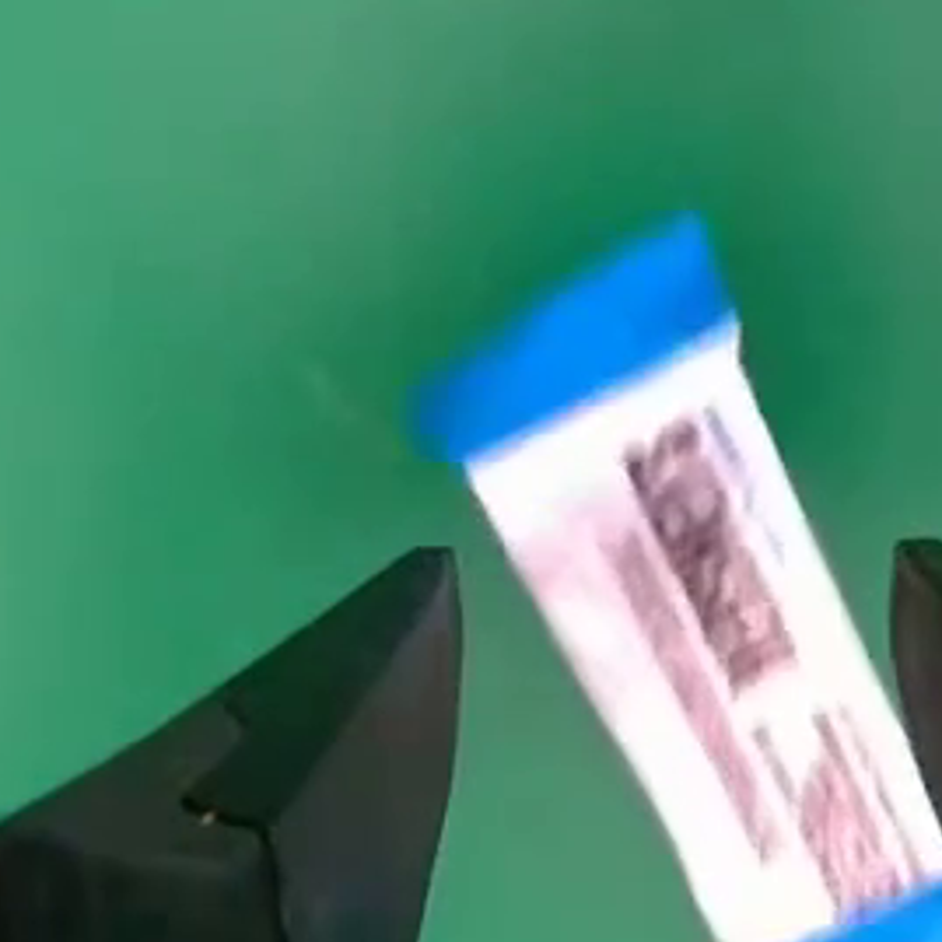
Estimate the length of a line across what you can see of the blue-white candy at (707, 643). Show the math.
Actual size ~ 3.0 cm
Endpoints: (587, 693), (839, 590)
Size in the image = sqrt((839 - 587)**2 + (693 - 590)**2) = 272 px
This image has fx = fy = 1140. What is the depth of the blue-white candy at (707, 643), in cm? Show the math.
Depth = focal length * actual size / size in the image = 1140 * 3.0 / 272 = 12.6 cm
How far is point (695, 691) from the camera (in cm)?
12.3
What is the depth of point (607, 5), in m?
0.114
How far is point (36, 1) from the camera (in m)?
0.112
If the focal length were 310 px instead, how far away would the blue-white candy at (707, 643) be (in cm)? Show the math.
Depth = focal length * actual size / size in the image = 310 * 3.0 / 272 = 3.4 cm
